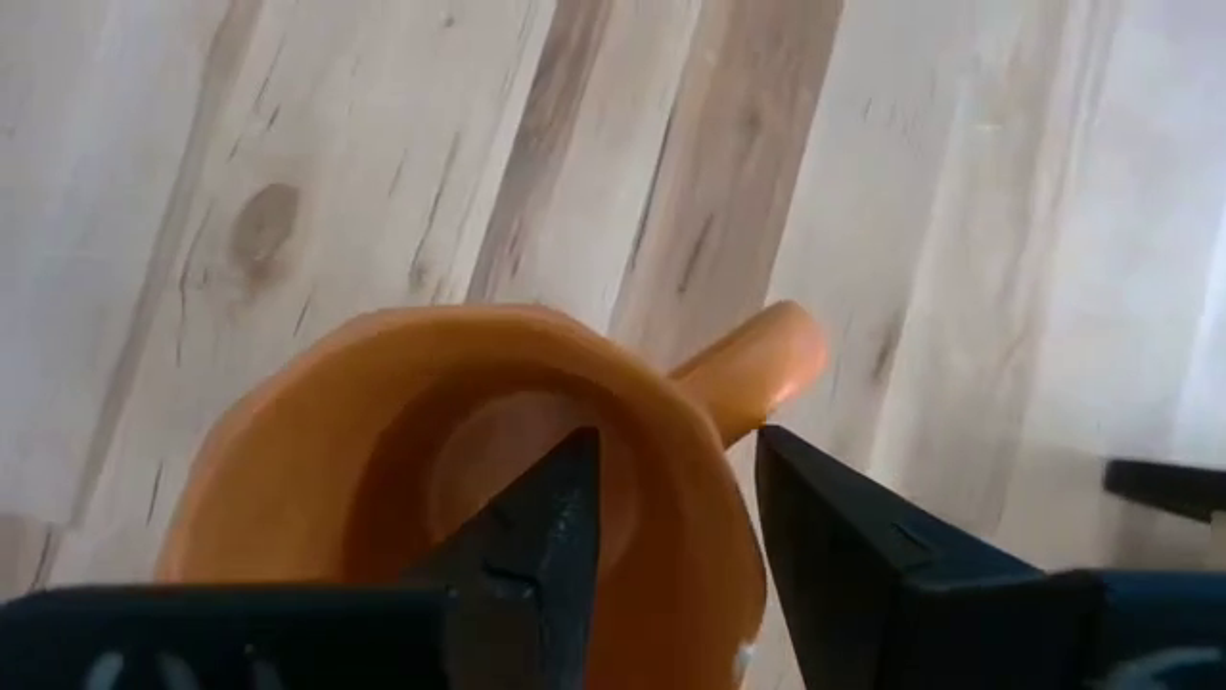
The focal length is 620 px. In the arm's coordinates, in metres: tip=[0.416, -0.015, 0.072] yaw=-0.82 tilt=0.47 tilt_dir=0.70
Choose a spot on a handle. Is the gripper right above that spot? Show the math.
Handle: at (763, 361)
Where the gripper would land: (684, 451)
Gap right in the picture ≈ 0.014 m
Gap up in the picture ≈ 0.015 m
Picture right, in the arm's axes = (cos(yaw), sin(yaw)) = (cos(-0.82), sin(-0.82)) = (0.682, -0.731)
Picture up, in the arm's axes = (-sin(yaw), cos(yaw)) = (0.731, 0.682)
Move = gap right × picture right + gap up × picture up = 0.014 × (0.682, -0.731) + 0.015 × (0.731, 0.682) = (0.021, 0.000) m
Target = tip + move = (0.416, -0.015) + (0.021, 0.000) = (0.437, -0.015) m
Distance to move = √(0.021² + 0.000²) = 0.021 m
Lined up (within 0.02 m)? 0.021 ≥ 0.02, so no
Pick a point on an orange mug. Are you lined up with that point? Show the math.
Orange mug: at (372, 443)
Where the gripper would land: (684, 451)
Gap right in the picture ≈ -0.059 m
Gap up in the picture ≈ 0.001 m
Picture right, in the arm's axes = (cos(yaw), sin(yaw)) = (cos(-0.82), sin(-0.82)) = (0.682, -0.731)
Picture up, in the arm's axes = (-sin(yaw), cos(yaw)) = (0.731, 0.682)
Move = gap right × picture right + gap up × picture up = -0.059 × (0.682, -0.731) + 0.001 × (0.731, 0.682) = (-0.040, 0.044) m
Target = tip + move = (0.416, -0.015) + (-0.040, 0.044) = (0.376, 0.029) m
Distance to move = √((-0.040)² + 0.044²) = 0.059 m
Lined up (within 0.02 m)? 0.059 ≥ 0.02, so no
